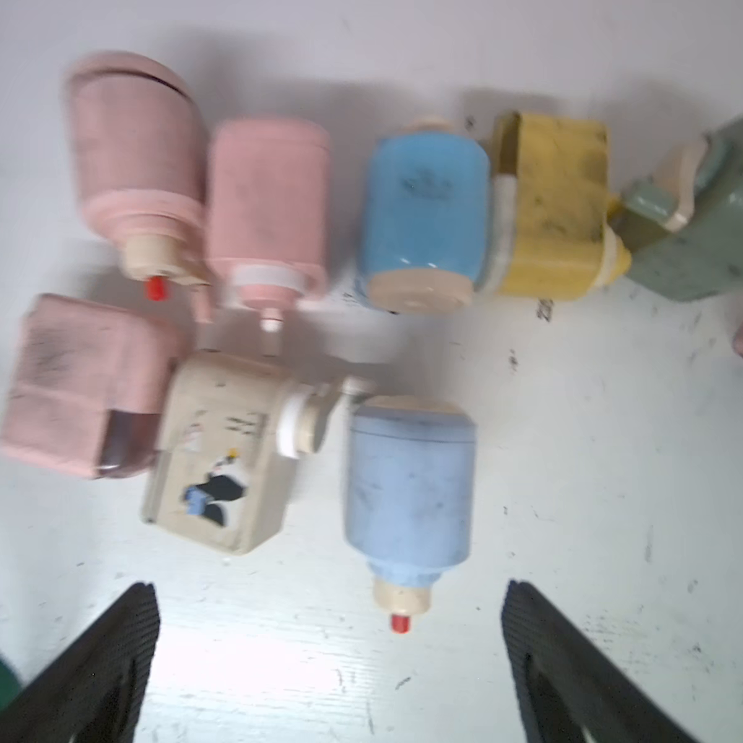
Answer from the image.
The real width of the pink sharpener near (97,360) is roughly 70 mm.
From the lens, the pink sharpener near (97,360) is about 197 mm away.
